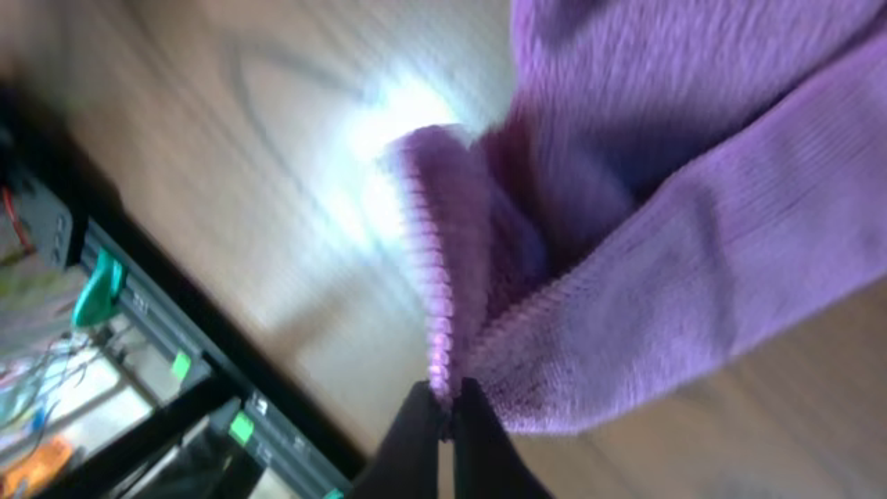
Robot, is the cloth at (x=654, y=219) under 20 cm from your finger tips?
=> Yes
